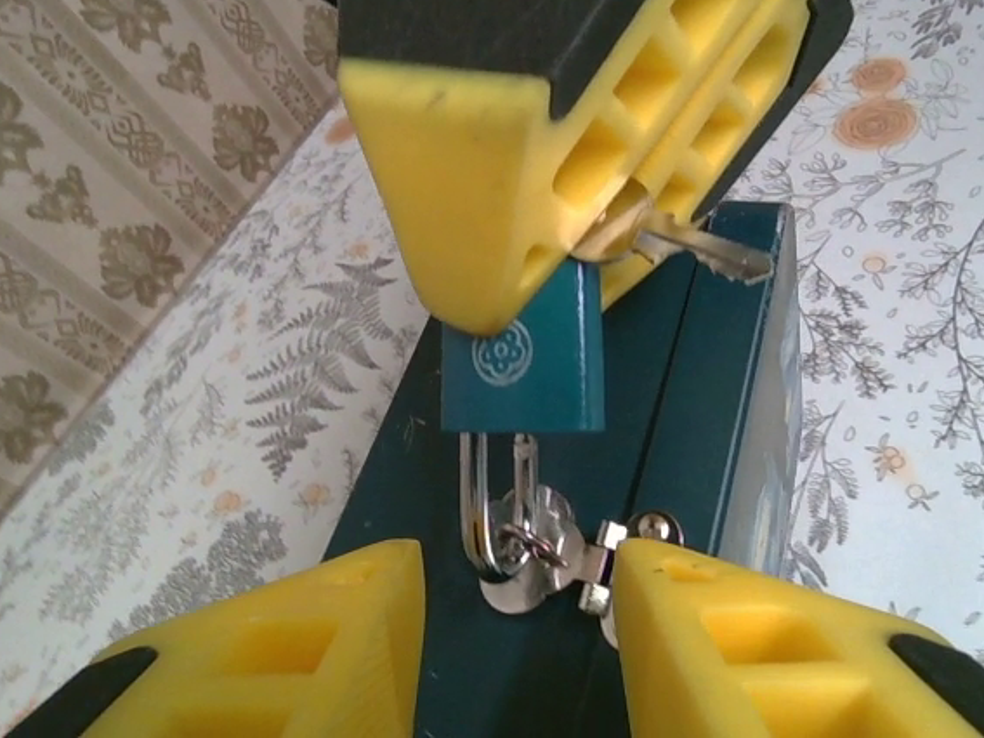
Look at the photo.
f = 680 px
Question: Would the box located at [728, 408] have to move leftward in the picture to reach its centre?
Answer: Yes

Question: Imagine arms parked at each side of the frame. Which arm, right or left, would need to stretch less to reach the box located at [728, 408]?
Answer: Right

